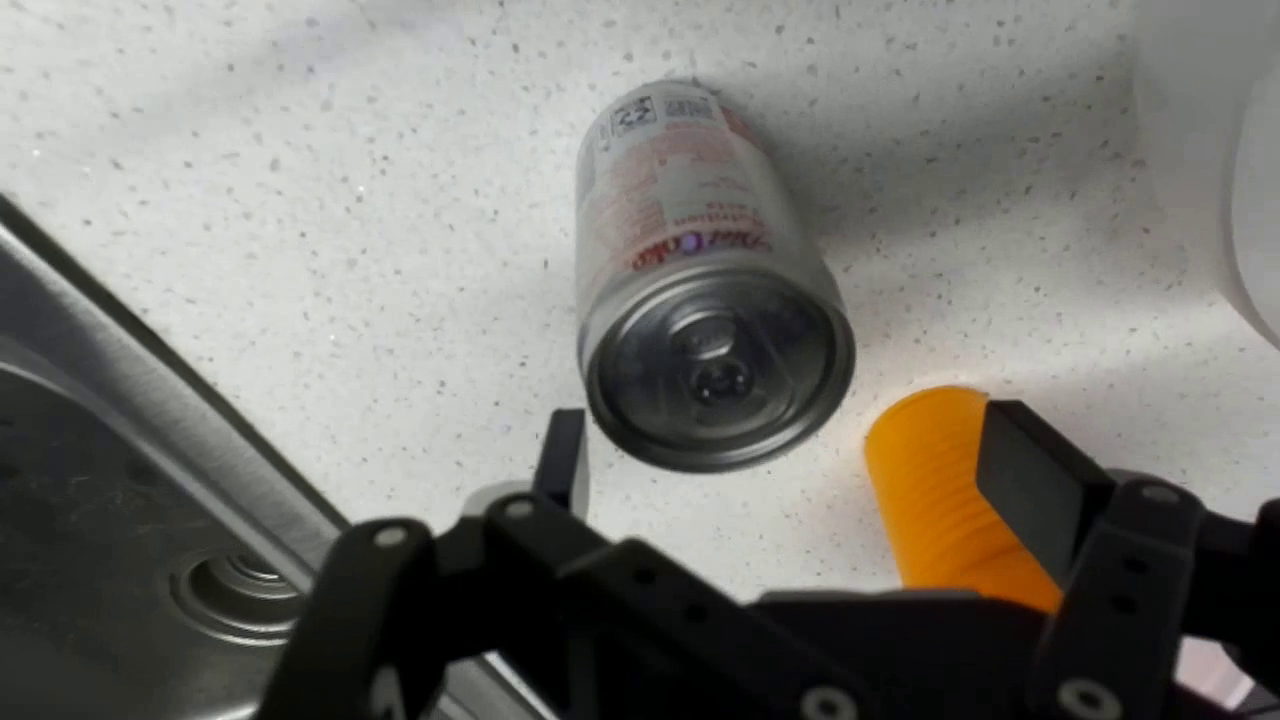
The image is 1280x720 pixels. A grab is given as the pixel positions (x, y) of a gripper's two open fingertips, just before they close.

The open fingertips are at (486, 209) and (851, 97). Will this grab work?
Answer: No

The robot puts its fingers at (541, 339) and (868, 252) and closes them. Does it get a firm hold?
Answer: Yes

